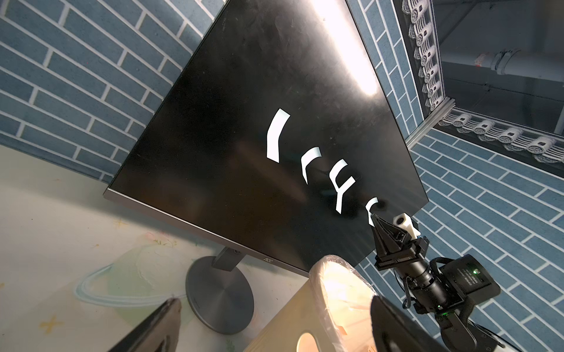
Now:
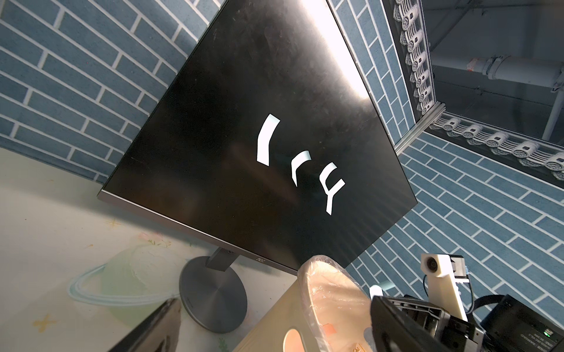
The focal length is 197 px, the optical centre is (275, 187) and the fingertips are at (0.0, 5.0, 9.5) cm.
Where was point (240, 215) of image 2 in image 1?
[247, 214]
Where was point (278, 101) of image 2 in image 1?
[288, 95]
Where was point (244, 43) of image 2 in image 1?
[254, 33]
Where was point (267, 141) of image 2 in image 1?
[276, 137]
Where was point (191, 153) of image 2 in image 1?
[198, 151]
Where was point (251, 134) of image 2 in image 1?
[260, 130]
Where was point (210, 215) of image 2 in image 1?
[216, 214]
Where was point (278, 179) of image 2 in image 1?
[287, 177]
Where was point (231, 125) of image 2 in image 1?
[240, 120]
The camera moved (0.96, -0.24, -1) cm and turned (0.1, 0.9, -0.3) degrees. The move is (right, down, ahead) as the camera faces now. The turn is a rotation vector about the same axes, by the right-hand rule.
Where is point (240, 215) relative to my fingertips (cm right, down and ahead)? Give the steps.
Match in image 1: (247, 214)
Lens distortion: small
With the camera's turn undone = (247, 214) rotated by (-0.1, -0.9, 0.3) degrees = (244, 214)
Shift in x = 244 - 240 = 4 px, too small to triangulate
Depth by eye ≈ 35.5 cm
Right of the camera ≈ -6.4 cm
Down from the camera ≈ 4.7 cm
Offset = (right, down, depth) - fingertips = (-6.4, 4.7, 35.5) - (0.0, 5.0, 9.5) = (-6.4, -0.3, 26.0) cm
Between the fingers? no
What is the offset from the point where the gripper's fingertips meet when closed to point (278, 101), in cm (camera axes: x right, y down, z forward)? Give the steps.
Match in image 1: (288, 95)
Lens distortion: small
With the camera's turn undone = (288, 95) rotated by (-0.1, -0.9, 0.3) degrees = (285, 96)
Shift in x = 285 - 278 = 7 px, too small to triangulate
Depth by eye ≈ 27.3 cm
Right of the camera ≈ 0.4 cm
Down from the camera ≈ -11.2 cm
Offset = (right, down, depth) - fingertips = (0.4, -11.2, 27.3) - (0.0, 5.0, 9.5) = (0.4, -16.2, 17.8) cm
Between the fingers? no
